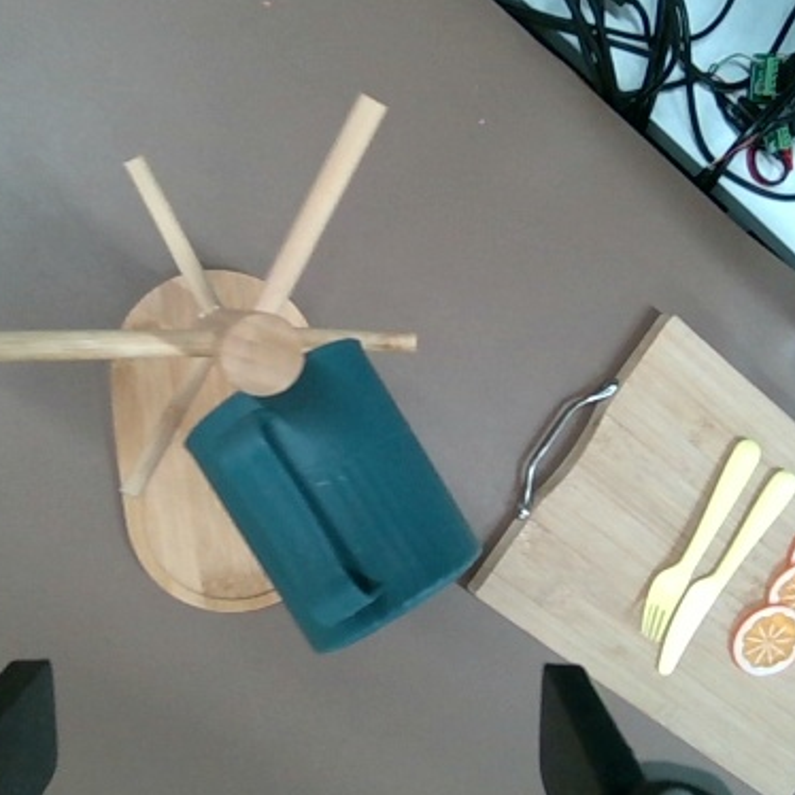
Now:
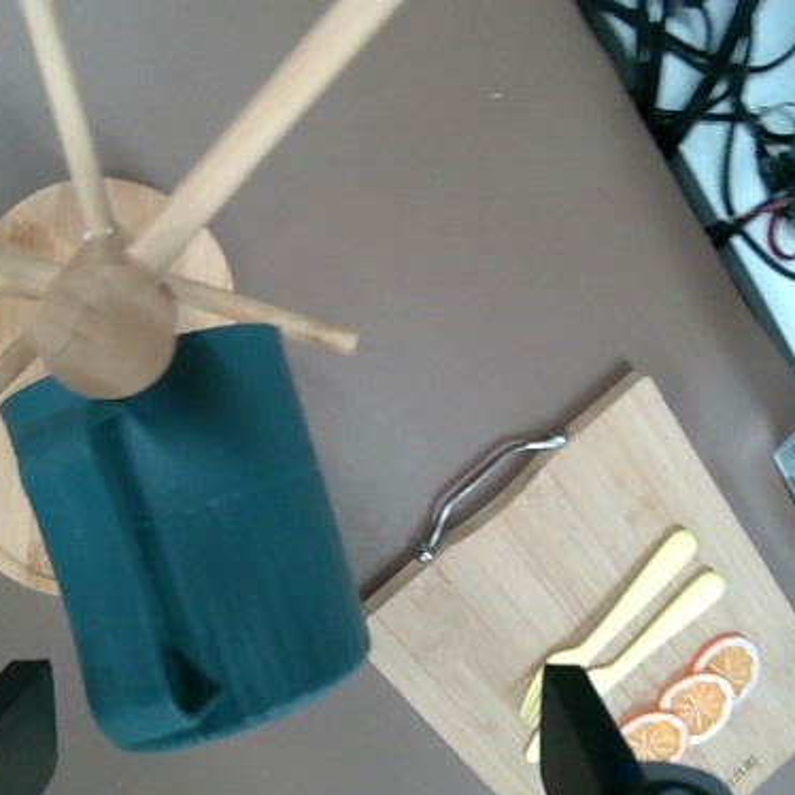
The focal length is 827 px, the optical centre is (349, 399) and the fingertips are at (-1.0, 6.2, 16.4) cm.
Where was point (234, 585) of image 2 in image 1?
[373, 513]
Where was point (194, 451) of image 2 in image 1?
[324, 430]
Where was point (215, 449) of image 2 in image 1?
[338, 426]
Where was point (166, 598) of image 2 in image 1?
[330, 530]
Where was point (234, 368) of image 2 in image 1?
[336, 371]
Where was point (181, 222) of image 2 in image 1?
[284, 281]
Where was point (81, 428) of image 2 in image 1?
[255, 427]
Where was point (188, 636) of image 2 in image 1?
[349, 554]
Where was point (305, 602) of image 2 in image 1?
[424, 518]
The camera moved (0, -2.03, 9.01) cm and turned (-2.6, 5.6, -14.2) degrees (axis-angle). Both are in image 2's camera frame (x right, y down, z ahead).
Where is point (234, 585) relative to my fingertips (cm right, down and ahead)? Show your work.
Same point in image 1: (373, 513)
Lens distortion: small
Without the rotation = (373, 513) rotated by (2.6, -5.6, 14.2) degrees = (269, 468)
Disparity in y = 468 - 585 = -117 px
Pixels from centre = 468 - 399 = 69 px
Depth = (focal length * move down - pixels from centre * move ahead) / disparity = (827 * (-2.03) - 69 * 9.01) / (-117) = (-1678.81 - 621.69) / (-117) = -2300.5 / (-117) = 19.7 cm
Right of the camera = (x - centre x) * depth / focal length = (234 - 349) * 19.7 / 827 = -2.7 cm
Down from the camera = (y - centre y) * depth / focal length = (585 - 399) * 19.7 / 827 = 4.4 cm
Offset = (right, down, depth) - fingertips = (-2.7, 4.4, 19.7) - (-1.0, 6.2, 16.4) = (-1.7, -1.8, 3.3) cm
If I closed now, would that point be between the fingertips? no
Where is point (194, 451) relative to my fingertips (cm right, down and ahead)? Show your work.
Same point in image 1: (324, 430)
Lens distortion: small
Without the rotation = (324, 430) rotated by (2.6, -5.6, 14.2) degrees = (241, 376)
Disparity in y = 376 - 451 = -75 px
Pixels from centre = 376 - 399 = -23 px
Depth = (focal length * move down - pixels from centre * move ahead) / disparity = (827 * (-2.03) - (-23) * 9.01) / (-75) = (-1678.81 - (-207.23)) / (-75) = -1471.58 / (-75) = 19.6 cm
Right of the camera = (x - centre x) * depth / focal length = (194 - 349) * 19.6 / 827 = -3.7 cm
Down from the camera = (y - centre y) * depth / focal length = (451 - 399) * 19.6 / 827 = 1.2 cm
Offset = (right, down, depth) - fingertips = (-3.7, 1.2, 19.6) - (-1.0, 6.2, 16.4) = (-2.7, -5.0, 3.2) cm
If I closed now, would that point be between the fingertips? no
